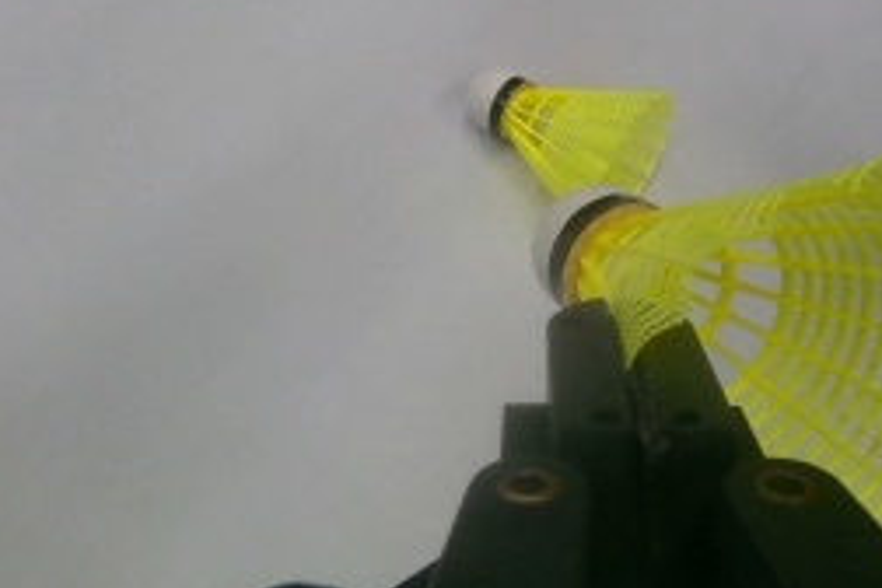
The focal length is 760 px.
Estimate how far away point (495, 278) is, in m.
0.301
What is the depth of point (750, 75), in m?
0.395
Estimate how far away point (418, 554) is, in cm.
24.9
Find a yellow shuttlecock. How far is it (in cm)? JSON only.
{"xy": [586, 134], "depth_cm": 28.2}
